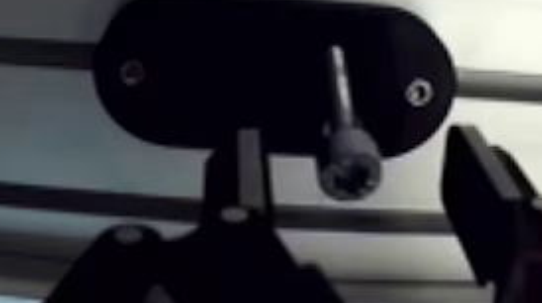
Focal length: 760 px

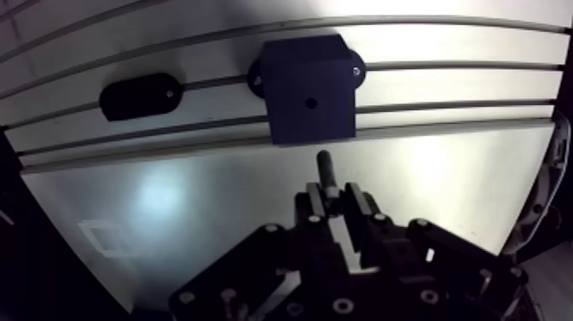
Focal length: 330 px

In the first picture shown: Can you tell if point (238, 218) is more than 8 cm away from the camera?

Yes.

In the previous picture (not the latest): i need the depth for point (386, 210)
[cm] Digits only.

25.0

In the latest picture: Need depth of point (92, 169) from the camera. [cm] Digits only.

39.7

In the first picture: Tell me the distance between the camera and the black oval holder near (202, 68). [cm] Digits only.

20.6

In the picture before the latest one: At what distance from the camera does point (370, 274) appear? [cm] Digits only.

25.8

